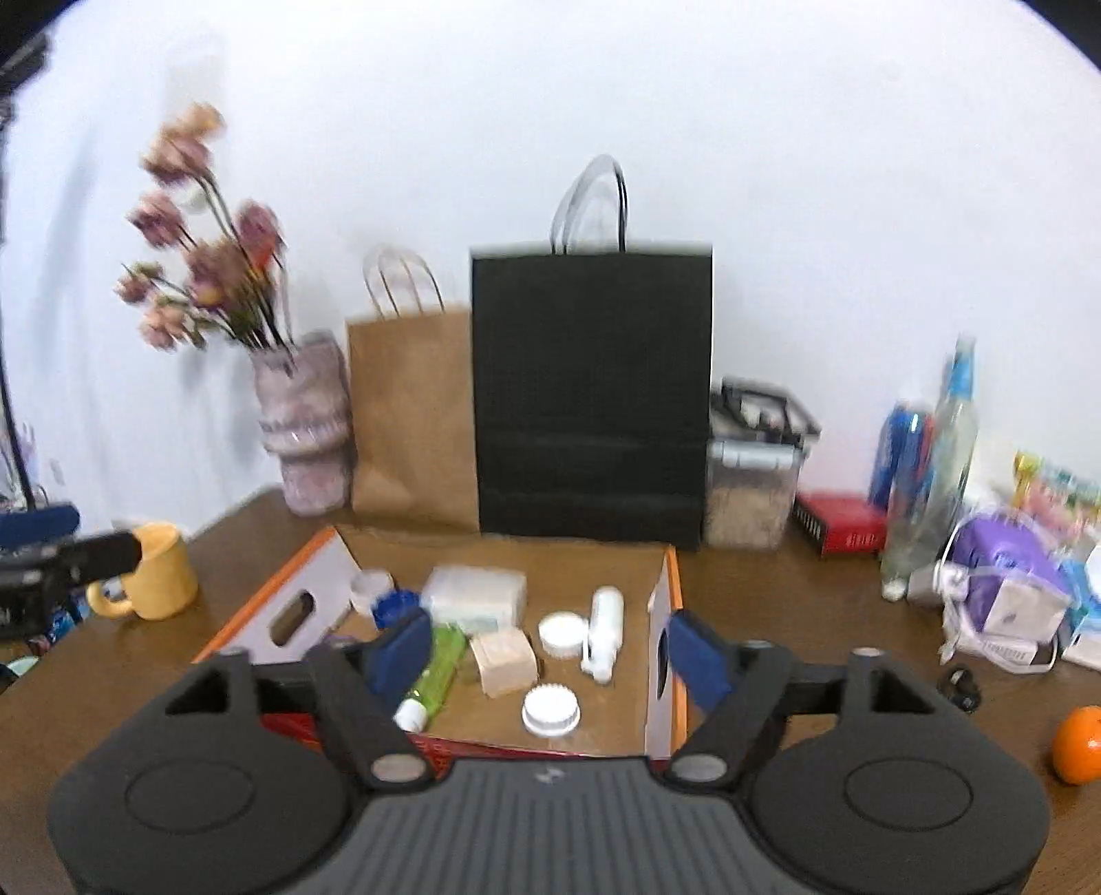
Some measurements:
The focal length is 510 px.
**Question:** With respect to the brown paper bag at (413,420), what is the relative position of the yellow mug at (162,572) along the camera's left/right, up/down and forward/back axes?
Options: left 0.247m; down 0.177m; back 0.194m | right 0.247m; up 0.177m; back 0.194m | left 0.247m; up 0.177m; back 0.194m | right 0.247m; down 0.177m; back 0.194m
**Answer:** left 0.247m; down 0.177m; back 0.194m

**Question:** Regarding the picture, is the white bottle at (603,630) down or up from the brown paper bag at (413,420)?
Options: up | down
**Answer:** down

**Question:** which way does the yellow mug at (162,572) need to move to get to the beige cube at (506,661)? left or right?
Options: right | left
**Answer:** right

